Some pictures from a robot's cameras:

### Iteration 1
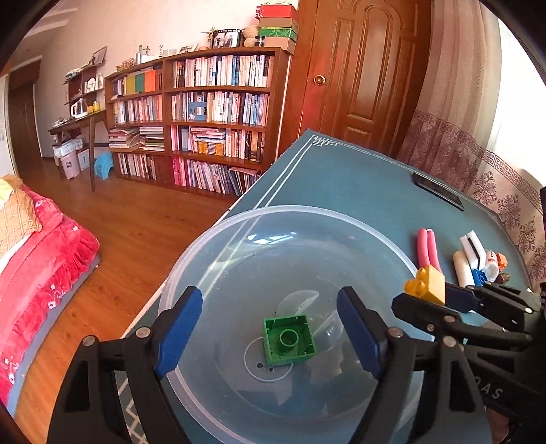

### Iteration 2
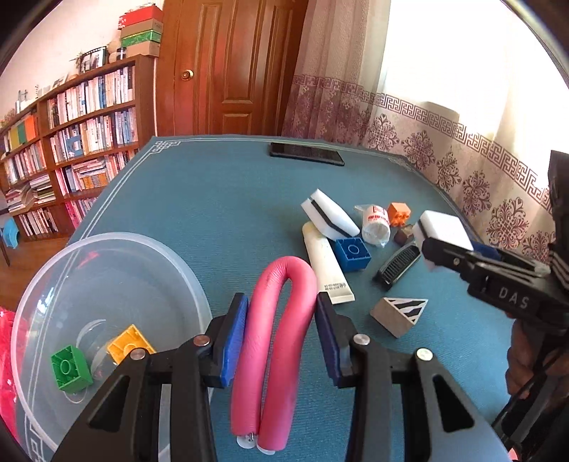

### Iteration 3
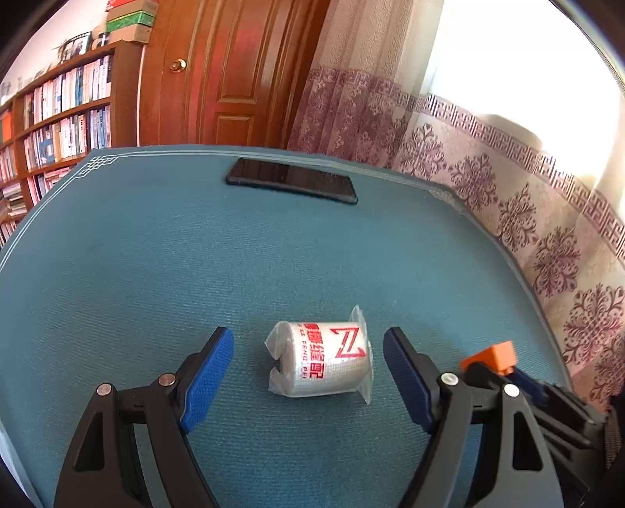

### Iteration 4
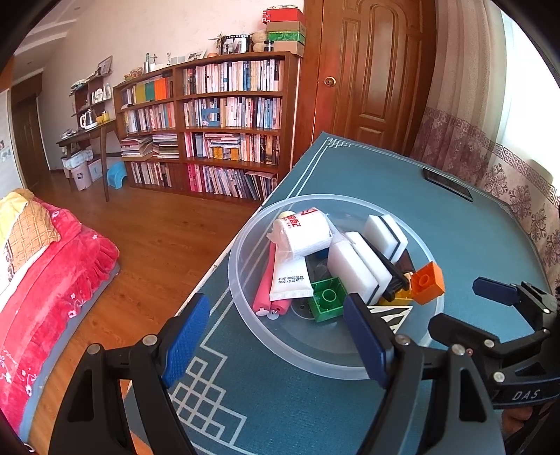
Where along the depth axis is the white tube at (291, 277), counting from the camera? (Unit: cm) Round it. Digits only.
18
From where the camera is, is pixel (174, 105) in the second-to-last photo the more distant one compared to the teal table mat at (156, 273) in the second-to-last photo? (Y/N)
Y.
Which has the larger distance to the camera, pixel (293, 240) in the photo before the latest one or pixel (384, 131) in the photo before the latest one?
pixel (384, 131) in the photo before the latest one
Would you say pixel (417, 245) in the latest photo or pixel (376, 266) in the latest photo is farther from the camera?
pixel (417, 245) in the latest photo
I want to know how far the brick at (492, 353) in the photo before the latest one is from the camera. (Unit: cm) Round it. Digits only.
11
